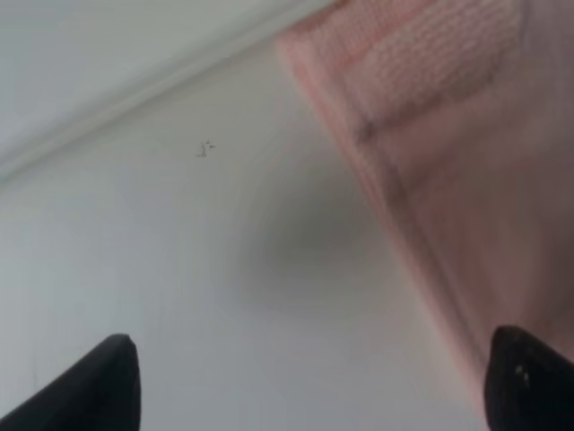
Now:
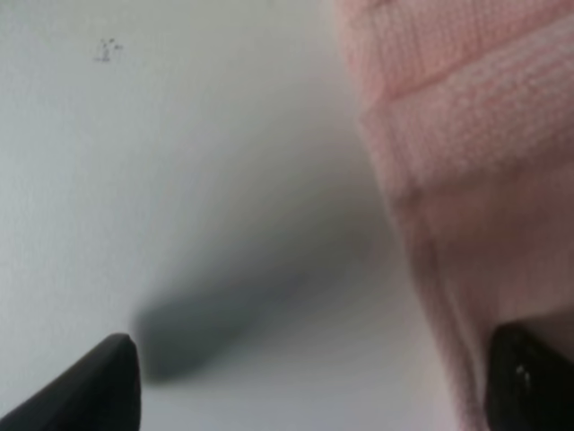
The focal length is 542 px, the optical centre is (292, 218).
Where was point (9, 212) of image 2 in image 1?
[134, 266]
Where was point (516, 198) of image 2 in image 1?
[495, 230]
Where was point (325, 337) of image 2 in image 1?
[366, 348]
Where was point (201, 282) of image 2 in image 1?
[272, 310]
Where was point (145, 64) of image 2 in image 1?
[233, 155]
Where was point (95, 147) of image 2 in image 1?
[197, 214]
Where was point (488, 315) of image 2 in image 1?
[487, 320]
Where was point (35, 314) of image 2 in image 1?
[147, 345]
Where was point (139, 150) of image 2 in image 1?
[228, 214]
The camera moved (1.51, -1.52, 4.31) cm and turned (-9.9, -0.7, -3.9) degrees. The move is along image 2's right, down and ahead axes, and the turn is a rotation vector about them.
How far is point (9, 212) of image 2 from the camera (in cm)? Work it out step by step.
Same point in image 1: (134, 266)
Lens distortion: small
With the camera's turn undone = (134, 266) rotated by (9.9, 0.7, 3.9) degrees = (141, 162)
Disparity in x = 141 - 9 = 132 px
Pixels from centre = 141 - 292 = -151 px
Depth = (focal length × move right - pixels from centre × move ahead) / disparity = (542 × 1.51 - (-151) × 4.31) / 132 = (818.42 - (-650.81)) / 132 = 1469.23 / 132 = 11.1 cm
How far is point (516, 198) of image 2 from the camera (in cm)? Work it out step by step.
Same point in image 1: (495, 230)
Lens distortion: small
With the camera's turn undone = (495, 230) rotated by (9.9, 0.7, 3.9) degrees = (506, 150)
Disparity in y = 150 - 198 = -48 px
Pixels from centre = 150 - 218 = -68 px
Depth = (focal length × move down - pixels from centre × move ahead) / disparity = (542 × (-1.52) - (-68) × 4.31) / (-48) = (-823.84 - (-293.08)) / (-48) = -530.76 / (-48) = 11.1 cm
